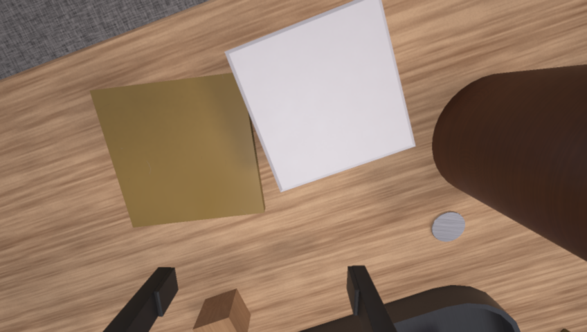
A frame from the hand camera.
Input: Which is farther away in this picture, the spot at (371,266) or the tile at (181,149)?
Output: The spot at (371,266).
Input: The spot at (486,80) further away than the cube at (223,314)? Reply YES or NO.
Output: NO.
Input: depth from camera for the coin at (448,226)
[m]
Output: 0.155 m.
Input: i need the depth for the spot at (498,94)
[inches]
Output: 4.3 in.
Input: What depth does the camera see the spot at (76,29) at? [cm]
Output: 97.4 cm.
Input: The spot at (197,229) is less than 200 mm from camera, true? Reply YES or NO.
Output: YES.
